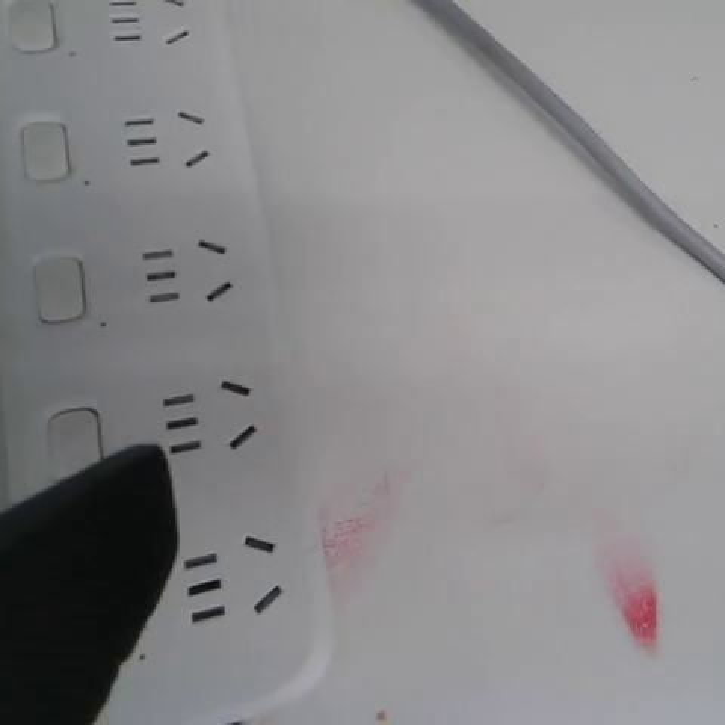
Prompt: Sideways direction to move the gripper away from the power strip? Answer in JSON.
Response: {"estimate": "right"}

Prompt: Assuming the gripper stays put, which way should the small white push switch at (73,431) be moved to align with it? Answer left or right. Answer in JSON.
Response: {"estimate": "right"}

